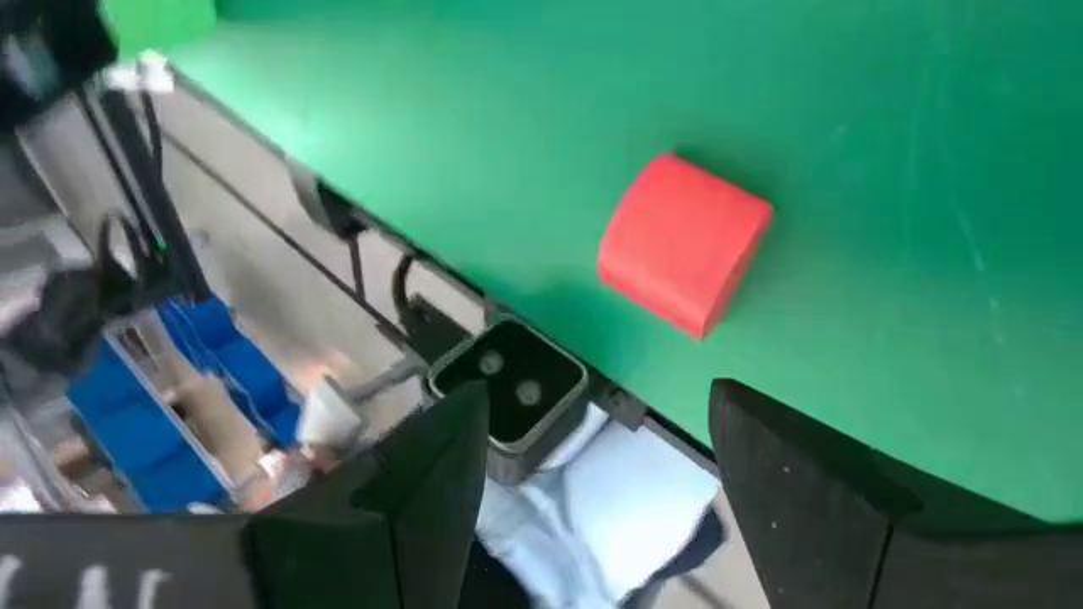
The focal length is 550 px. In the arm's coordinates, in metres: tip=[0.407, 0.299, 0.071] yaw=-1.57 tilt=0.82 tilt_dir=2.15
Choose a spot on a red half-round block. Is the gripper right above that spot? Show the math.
Red half-round block: pixel (684, 242)
Where the gripper would land: (706, 292)
Offset right in the image ≈ -0.010 m
Offset up in the image ≈ 0.008 m
Image right, in the arm's axes = (cos(yaw), sin(yaw)) = (cos(-1.57), sin(-1.57)) = (0.001, -1.000)
Image up, in the arm's axes = (-sin(yaw), cos(yaw)) = (1.000, 0.001)
Move = offset right * image right + offset up * image up = -0.010 * (0.001, -1.000) + 0.008 * (1.000, 0.001) = (0.008, 0.010) m
Target = tip + move = (0.407, 0.299) + (0.008, 0.010) = (0.415, 0.309) m
Length of the move = sqrt(0.008^2 + 0.010^2) = 0.013 m
Lined up (within 0.02 m)? 0.013 < 0.02, so yes
